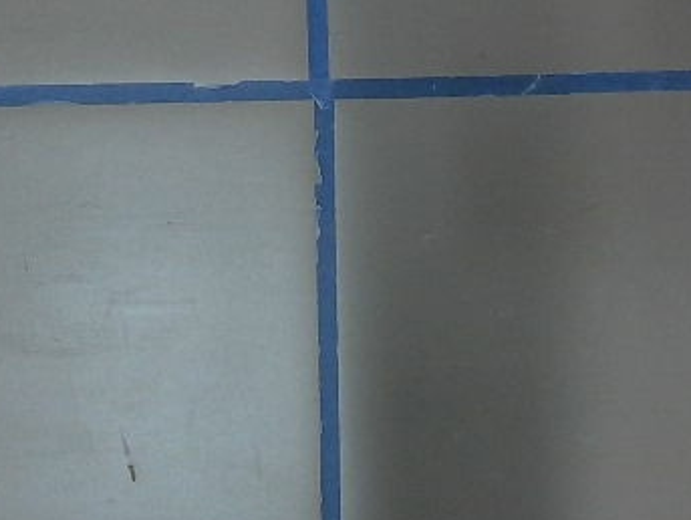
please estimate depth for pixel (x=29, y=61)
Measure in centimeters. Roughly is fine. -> 45
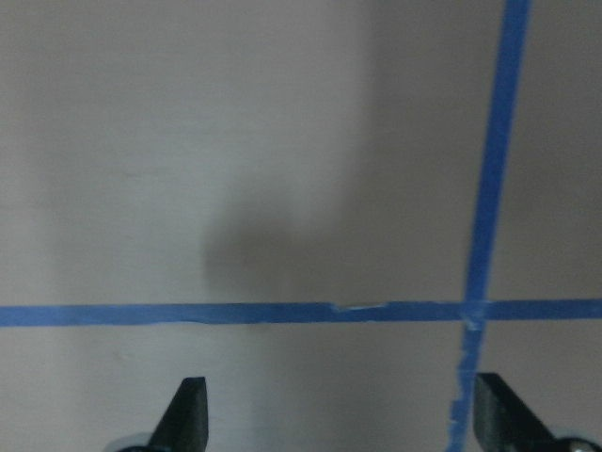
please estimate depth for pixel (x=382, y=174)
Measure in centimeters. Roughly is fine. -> 18
